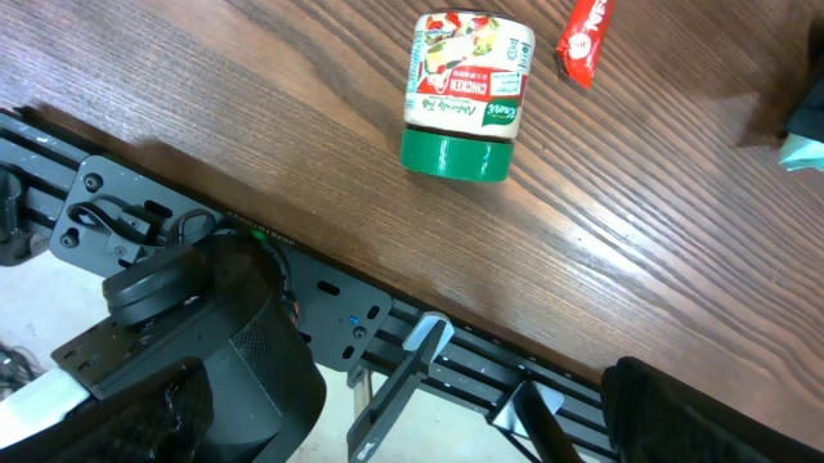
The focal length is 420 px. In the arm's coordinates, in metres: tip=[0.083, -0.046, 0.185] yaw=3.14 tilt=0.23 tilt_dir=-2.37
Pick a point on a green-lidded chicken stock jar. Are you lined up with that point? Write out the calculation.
Green-lidded chicken stock jar: at (473, 45)
Spot straight below the gripper: (364, 194)
Gap right in the picture ≈ 0.052 m
Gap up in the picture ≈ 0.088 m
Picture right, in the arm's axes = (cos(yaw), sin(yaw)) = (cos(3.14), sin(3.14)) = (-1.000, 0.002)
Picture up, in the arm's axes = (-sin(yaw), cos(yaw)) = (-0.002, -1.000)
Move = gap right × picture right + gap up × picture up = 0.052 × (-1.000, 0.002) + 0.088 × (-0.002, -1.000) = (-0.052, -0.088) m
Target = tip + move = (0.083, -0.046) + (-0.052, -0.088) = (0.031, -0.134) m
Distance to move = √((-0.052)² + (-0.088)²) = 0.102 m
Lined up (within 0.02 m)? 0.102 ≥ 0.02, so no
